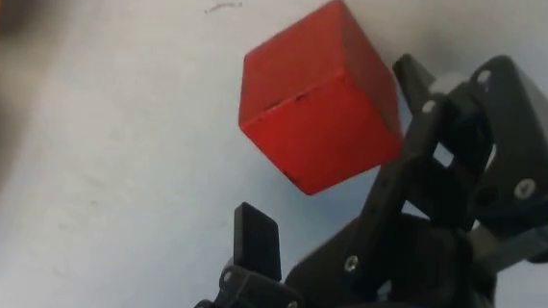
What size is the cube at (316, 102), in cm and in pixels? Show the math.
Real size ≈ 6.8 cm
Edges: (273, 37), (362, 172)
Size in pixels = √((362 - 273)² + (172 - 37)²) = 162 px
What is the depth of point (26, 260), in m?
0.383
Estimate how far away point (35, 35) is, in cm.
25.5
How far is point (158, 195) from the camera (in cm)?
33.0
